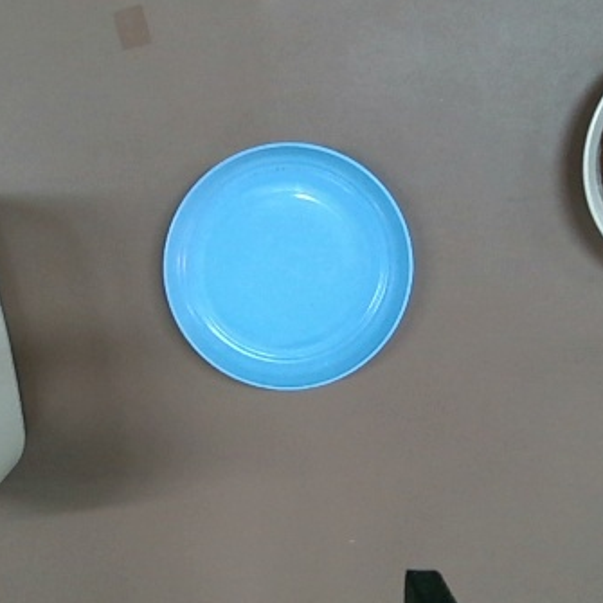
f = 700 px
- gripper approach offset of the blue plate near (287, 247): 16.4 in
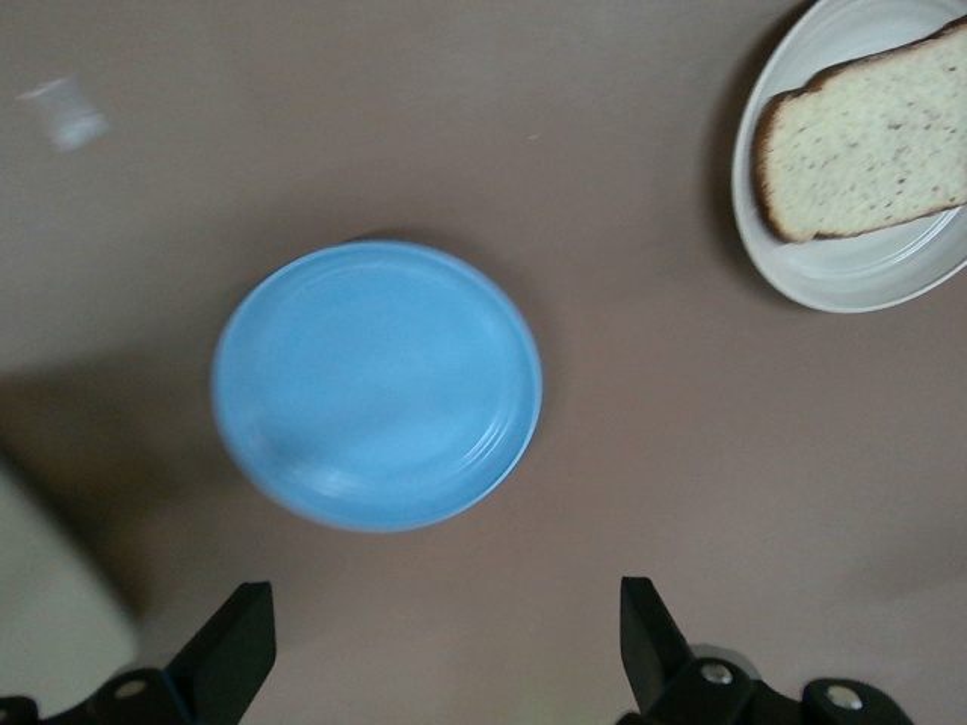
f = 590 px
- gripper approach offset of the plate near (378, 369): 8.5 in
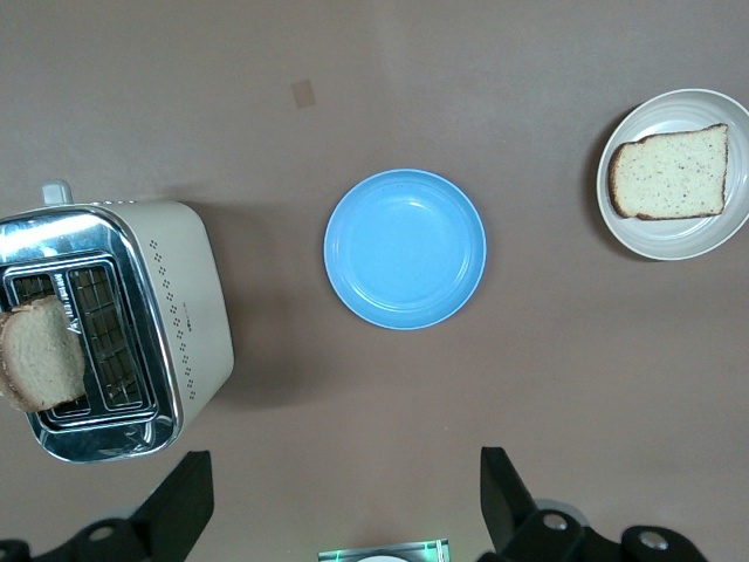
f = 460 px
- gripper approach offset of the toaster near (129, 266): 9.7 in
